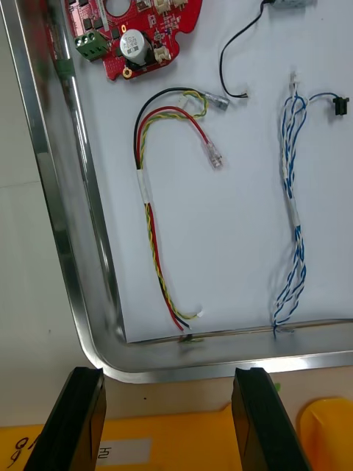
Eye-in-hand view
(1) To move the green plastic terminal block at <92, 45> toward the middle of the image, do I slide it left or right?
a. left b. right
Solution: b
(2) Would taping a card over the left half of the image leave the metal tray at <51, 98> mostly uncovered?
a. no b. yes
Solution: a
